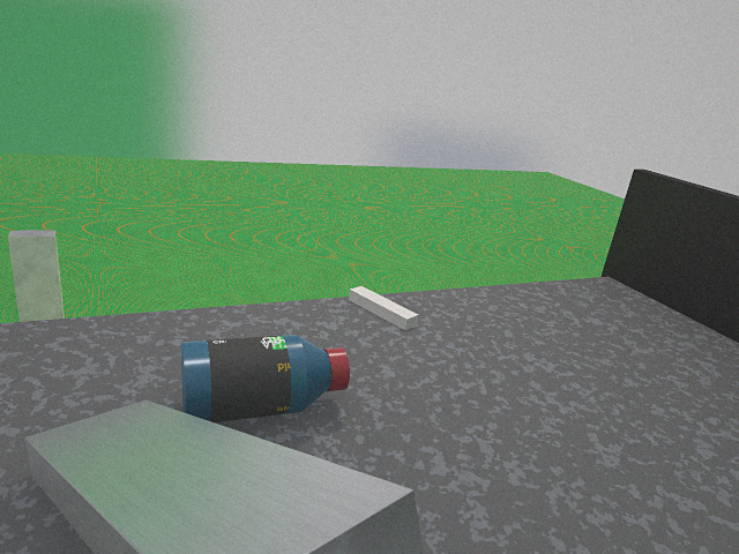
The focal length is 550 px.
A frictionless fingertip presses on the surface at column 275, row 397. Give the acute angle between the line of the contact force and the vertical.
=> ~89 degrees
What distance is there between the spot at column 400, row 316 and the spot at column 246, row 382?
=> ~208 mm
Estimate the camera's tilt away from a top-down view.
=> ~68 degrees
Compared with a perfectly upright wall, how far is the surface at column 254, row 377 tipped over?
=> ~33 degrees
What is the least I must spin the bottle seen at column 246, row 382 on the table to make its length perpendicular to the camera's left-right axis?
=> ~67 degrees
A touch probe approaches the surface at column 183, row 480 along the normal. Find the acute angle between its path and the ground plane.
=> ~65 degrees
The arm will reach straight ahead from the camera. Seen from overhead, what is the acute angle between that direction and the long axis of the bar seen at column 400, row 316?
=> ~49 degrees
